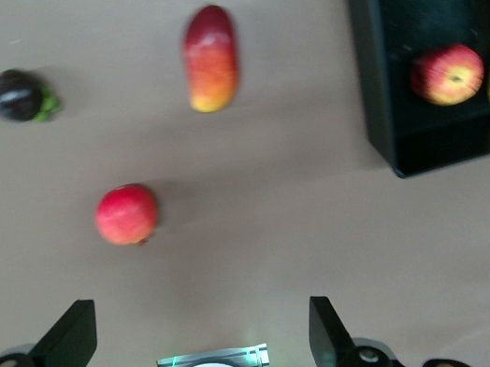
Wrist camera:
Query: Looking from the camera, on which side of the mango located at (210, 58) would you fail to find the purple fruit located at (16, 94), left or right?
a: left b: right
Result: b
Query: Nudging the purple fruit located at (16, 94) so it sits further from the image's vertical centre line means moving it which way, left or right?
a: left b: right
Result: a
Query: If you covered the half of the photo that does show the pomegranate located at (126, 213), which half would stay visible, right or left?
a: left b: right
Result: b
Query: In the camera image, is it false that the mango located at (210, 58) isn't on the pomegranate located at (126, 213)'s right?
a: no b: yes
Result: b
